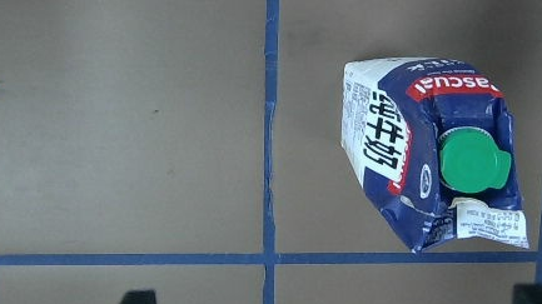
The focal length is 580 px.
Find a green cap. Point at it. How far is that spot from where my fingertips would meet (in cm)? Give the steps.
Where the fingertips would meet: at (330, 299), depth ≈ 16.0 cm
Green cap: at (476, 165), depth ≈ 28.7 cm
Forward = object depth - fingertip depth = 28.7 - 16.0 = 12.7 cm
Right of the fingertips ≈ 8.1 cm
Down from the fingertips ≈ -2.0 cm
Total distance = sqrt(forward^2 + right^2 + down^2) = sqrt(12.7^2 + 8.1^2 + (-2.0)^2) = 15.2 cm
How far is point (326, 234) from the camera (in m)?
0.496
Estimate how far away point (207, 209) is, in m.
0.488
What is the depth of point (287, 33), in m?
0.463
